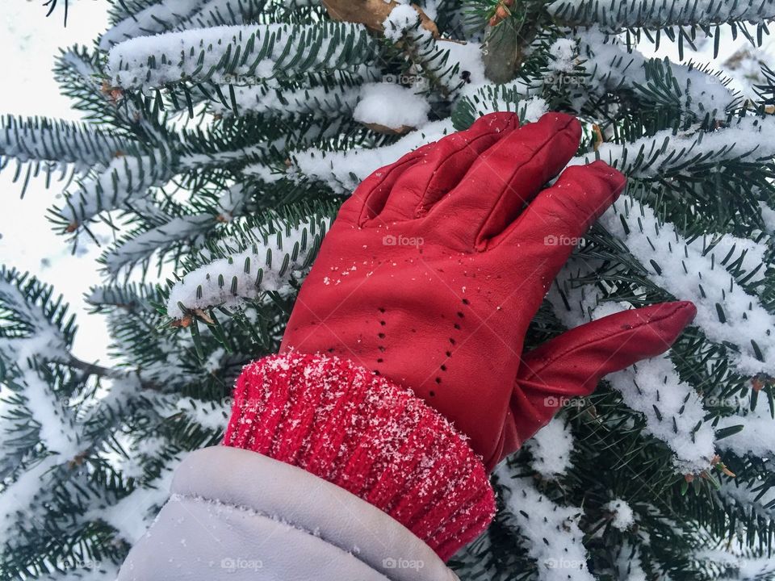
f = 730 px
Input: Depth estimate for the red leather glove at (473, 277), please.
1) 4 cm
2) 7 cm
3) 28 cm
4) 14 cm
Output: 3)
Input: What's the extra depth of the spot at (131, 247) beyond the spot at (671, 396)?
1) 18 cm
2) 11 cm
Output: 2)
Input: If I'm looking through this camera, how far away is the spot at (478, 147)?
1) 53 cm
2) 30 cm
3) 9 cm
4) 16 cm
Output: 2)
Input: what depth is the spot at (632, 376) at
1) 28 cm
2) 16 cm
Output: 1)
